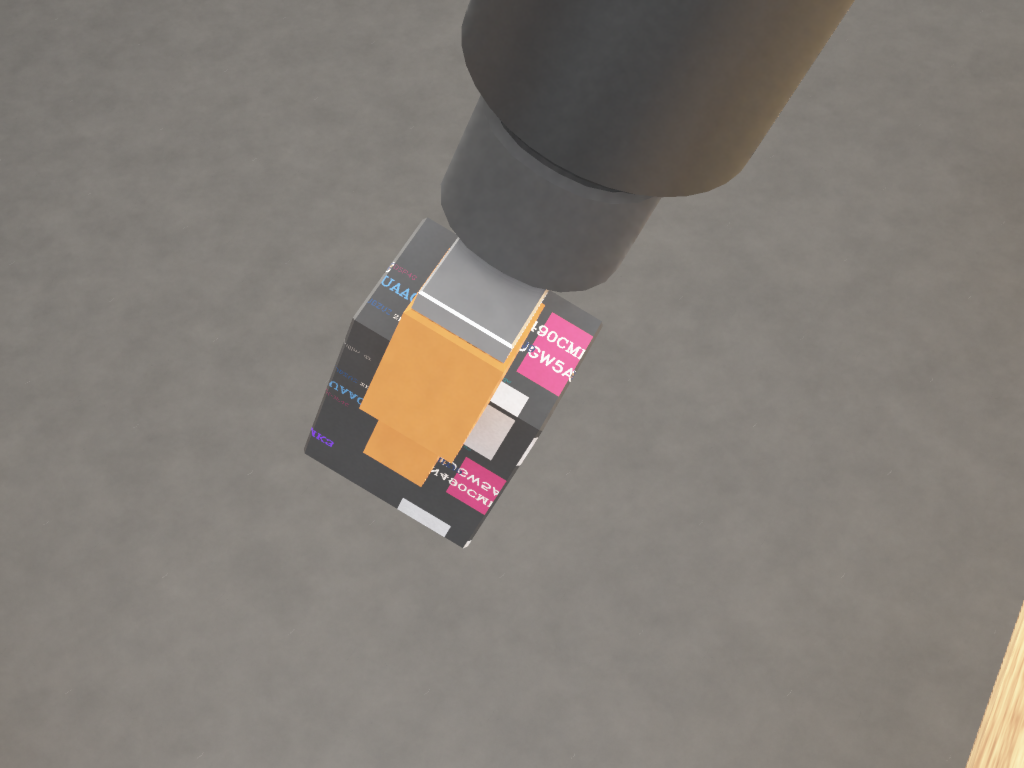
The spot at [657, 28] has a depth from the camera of 10.4 inches.
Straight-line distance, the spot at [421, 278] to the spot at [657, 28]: 4.8 inches.
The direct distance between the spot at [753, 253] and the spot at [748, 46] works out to 67.1 inches.
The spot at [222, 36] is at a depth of 91.1 inches.
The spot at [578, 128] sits 11.2 inches from the camera.
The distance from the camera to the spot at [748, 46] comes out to 10.5 inches.
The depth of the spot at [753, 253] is 76.6 inches.
